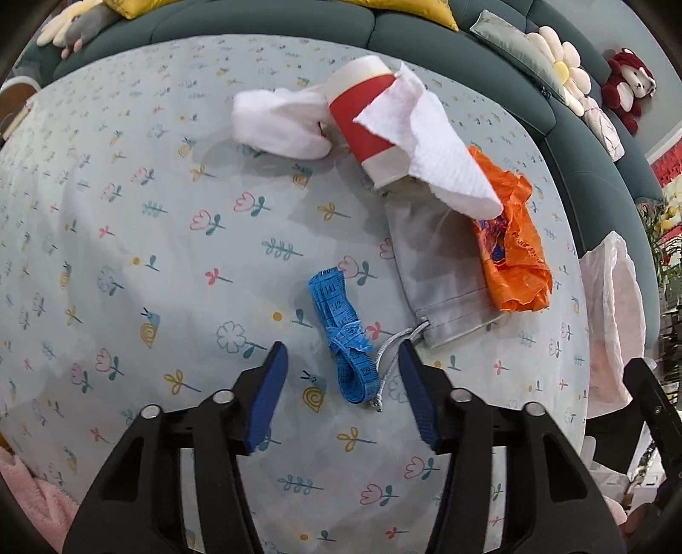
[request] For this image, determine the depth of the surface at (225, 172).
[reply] approx. 0.159m
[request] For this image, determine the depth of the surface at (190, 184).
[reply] approx. 0.150m
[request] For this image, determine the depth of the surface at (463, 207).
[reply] approx. 0.136m
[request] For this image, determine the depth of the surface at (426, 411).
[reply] approx. 0.076m
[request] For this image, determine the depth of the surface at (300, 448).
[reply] approx. 0.115m
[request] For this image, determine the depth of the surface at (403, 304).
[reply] approx. 0.155m
